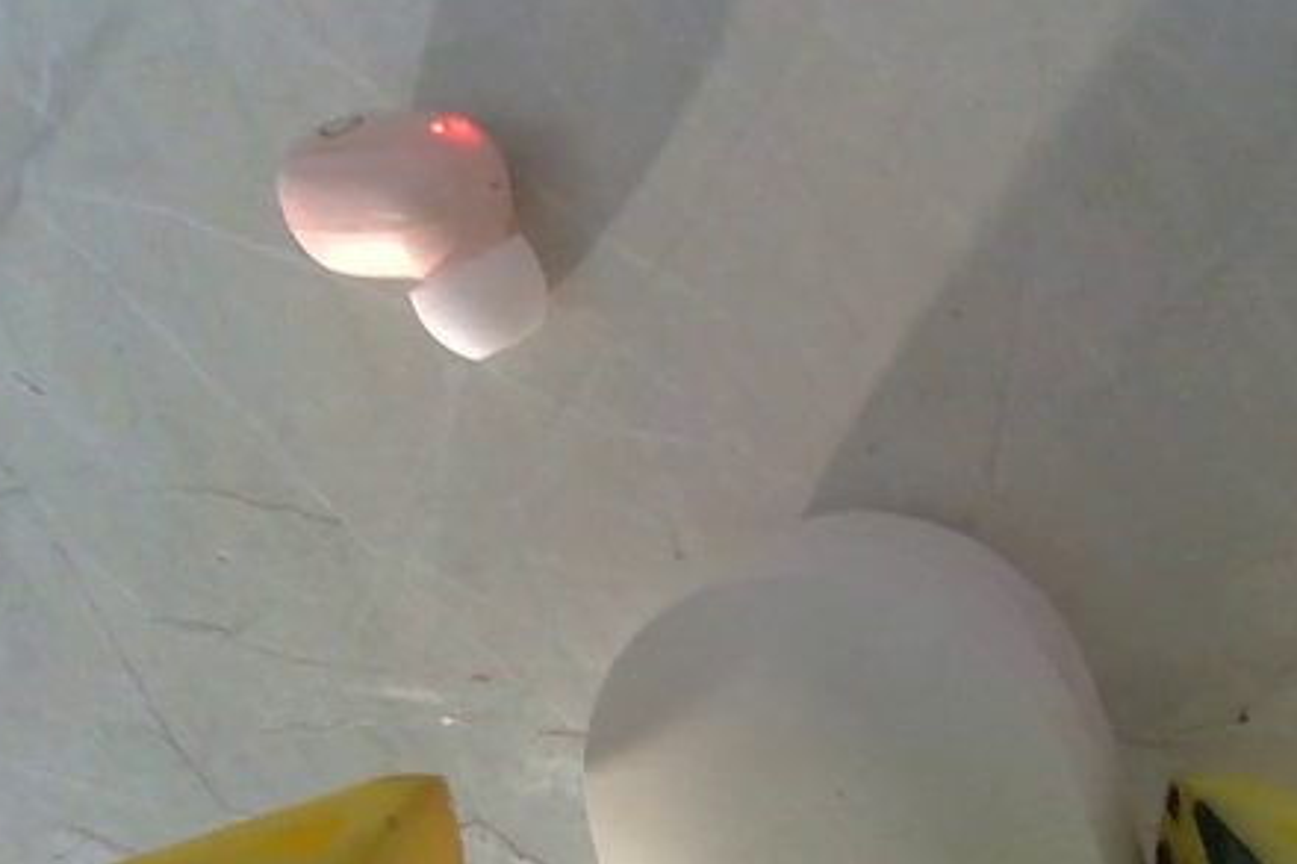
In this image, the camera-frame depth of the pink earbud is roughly 0.102 m.
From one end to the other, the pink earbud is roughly 0.026 m.
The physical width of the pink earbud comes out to 0.016 m.
